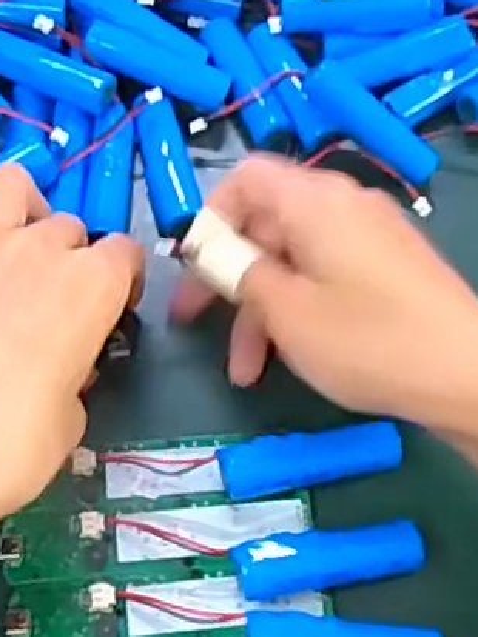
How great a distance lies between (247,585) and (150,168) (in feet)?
0.601

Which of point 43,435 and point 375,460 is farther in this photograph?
point 375,460

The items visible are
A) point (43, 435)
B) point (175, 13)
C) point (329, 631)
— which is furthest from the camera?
point (175, 13)

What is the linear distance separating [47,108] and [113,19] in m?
0.050

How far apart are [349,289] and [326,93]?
5.57 inches

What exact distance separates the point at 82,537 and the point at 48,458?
2.86 inches

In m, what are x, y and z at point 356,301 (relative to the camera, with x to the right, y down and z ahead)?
(0.037, -0.005, 0.297)

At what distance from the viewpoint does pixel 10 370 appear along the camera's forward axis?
277mm

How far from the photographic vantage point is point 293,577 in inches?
12.98

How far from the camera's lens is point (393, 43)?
16.61 inches

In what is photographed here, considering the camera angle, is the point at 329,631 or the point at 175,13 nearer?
the point at 329,631

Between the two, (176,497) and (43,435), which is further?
(176,497)

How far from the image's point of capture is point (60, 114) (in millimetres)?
413

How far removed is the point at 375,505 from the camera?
1.172 feet

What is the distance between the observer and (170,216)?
39.8 centimetres

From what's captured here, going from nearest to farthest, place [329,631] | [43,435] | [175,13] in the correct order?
[43,435] < [329,631] < [175,13]

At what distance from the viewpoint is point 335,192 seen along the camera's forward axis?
313 mm

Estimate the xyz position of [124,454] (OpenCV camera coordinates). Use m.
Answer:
(-0.044, 0.052, 0.356)

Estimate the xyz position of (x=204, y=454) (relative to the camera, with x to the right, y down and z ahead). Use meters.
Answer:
(-0.013, 0.051, 0.351)

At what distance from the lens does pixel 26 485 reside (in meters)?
0.275

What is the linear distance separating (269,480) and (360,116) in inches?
6.48

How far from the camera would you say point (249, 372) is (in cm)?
35.9

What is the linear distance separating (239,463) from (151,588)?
0.182 ft
